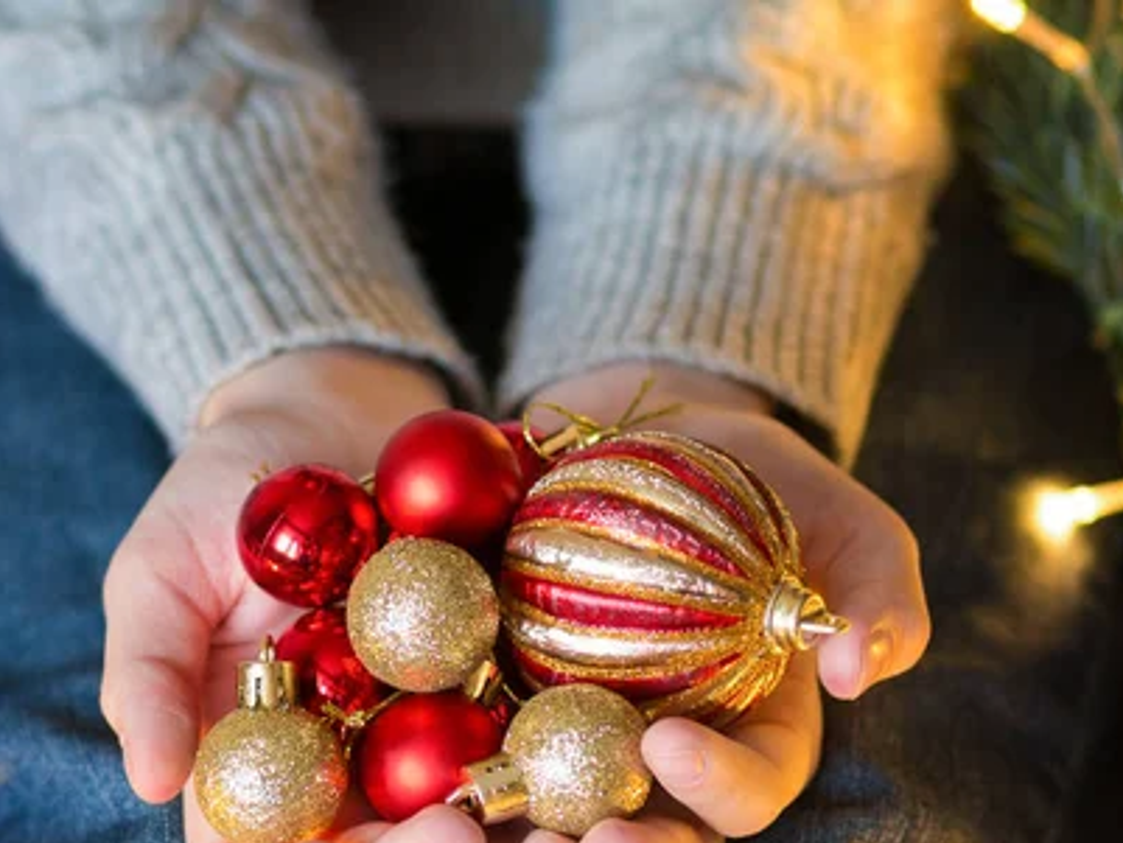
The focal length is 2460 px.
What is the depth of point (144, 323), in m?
0.73
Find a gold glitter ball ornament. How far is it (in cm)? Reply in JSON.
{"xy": [270, 763], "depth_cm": 56.3}
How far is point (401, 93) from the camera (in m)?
0.87
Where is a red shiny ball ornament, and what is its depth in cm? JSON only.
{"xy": [449, 480], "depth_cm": 58.8}
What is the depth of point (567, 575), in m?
0.58
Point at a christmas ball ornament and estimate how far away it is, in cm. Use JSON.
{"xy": [659, 578], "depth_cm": 56.7}
